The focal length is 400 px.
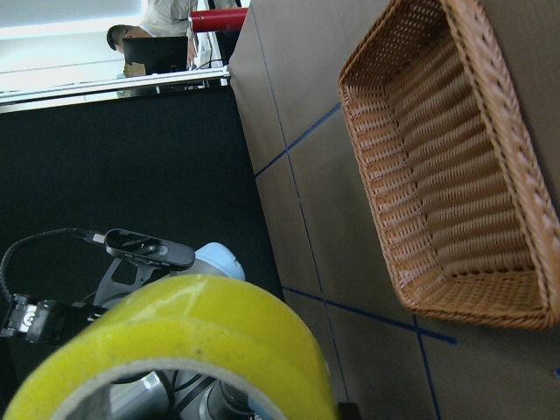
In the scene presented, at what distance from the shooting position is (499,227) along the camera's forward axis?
42.6 cm

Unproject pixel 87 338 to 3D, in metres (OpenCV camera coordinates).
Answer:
(-0.051, 0.034, 0.106)

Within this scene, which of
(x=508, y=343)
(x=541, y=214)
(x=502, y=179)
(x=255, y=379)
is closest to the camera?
(x=255, y=379)

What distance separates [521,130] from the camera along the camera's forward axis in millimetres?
375

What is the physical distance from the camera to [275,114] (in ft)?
3.490

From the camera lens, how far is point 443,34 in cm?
44.0

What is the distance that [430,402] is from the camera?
0.652 meters

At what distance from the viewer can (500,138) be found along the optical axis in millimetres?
334

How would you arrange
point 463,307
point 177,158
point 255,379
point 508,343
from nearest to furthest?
point 255,379 → point 463,307 → point 508,343 → point 177,158

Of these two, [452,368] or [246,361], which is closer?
[246,361]

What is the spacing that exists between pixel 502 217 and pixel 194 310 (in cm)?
39.7

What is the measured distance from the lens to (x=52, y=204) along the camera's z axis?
4.125ft

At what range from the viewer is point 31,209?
1241mm

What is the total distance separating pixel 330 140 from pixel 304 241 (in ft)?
1.163

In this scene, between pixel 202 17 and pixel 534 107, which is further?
pixel 202 17

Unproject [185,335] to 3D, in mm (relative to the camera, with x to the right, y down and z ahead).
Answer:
(-25, 33, 106)

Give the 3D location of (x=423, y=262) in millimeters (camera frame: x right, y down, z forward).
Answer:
(190, 72, 538)

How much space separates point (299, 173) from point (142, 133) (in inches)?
25.10

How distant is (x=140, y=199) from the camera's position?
52.06 inches

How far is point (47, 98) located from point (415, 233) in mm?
1227

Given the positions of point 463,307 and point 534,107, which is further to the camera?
point 463,307

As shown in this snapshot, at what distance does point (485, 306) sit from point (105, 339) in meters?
0.403

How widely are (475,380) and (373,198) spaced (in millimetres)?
276
